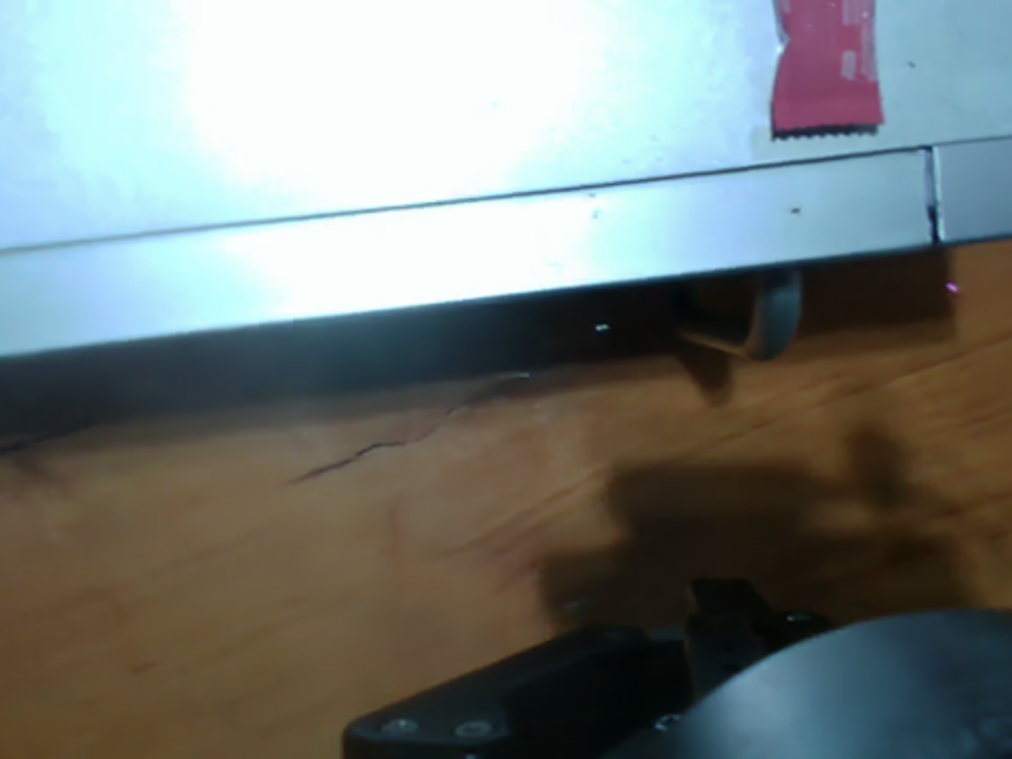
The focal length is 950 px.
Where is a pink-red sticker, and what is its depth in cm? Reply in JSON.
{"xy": [825, 98], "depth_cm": 22.2}
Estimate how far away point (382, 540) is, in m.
0.50
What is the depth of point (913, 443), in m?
0.51
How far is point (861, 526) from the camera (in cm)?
51.2
